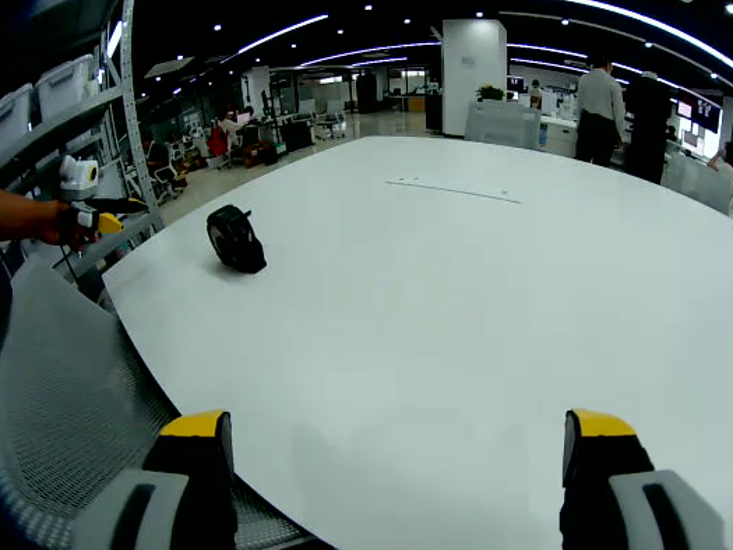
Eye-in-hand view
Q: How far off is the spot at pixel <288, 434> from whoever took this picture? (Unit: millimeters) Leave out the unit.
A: 197
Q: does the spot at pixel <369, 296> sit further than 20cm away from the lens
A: yes
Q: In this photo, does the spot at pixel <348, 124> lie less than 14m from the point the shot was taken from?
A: yes
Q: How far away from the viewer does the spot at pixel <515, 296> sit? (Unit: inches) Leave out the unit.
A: 11.5
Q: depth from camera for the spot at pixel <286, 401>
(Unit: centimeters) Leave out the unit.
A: 22.3
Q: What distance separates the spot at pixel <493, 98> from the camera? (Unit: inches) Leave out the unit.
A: 113.5
